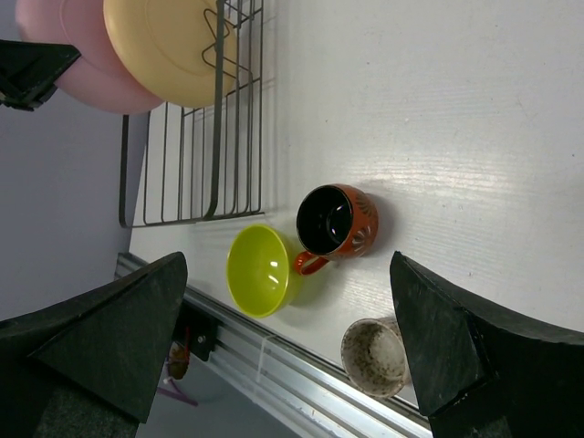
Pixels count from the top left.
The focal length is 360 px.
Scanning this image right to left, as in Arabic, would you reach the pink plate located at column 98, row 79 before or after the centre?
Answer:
after
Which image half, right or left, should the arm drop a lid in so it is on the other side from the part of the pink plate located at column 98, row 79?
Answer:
right
